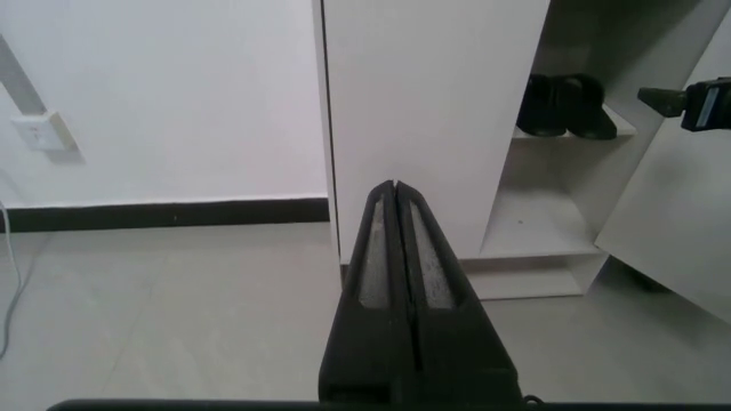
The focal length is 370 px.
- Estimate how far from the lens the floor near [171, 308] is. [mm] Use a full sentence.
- The z-distance from the camera to the floor near [171, 308] is 599 millimeters.
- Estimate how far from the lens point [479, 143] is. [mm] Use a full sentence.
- The z-distance from the camera to point [479, 143] is 408 millimeters.
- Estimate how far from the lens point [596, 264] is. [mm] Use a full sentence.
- The z-distance from the camera to point [596, 264] is 576 millimeters.
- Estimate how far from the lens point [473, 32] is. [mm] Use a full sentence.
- The z-distance from the camera to point [473, 32] is 335 millimeters.
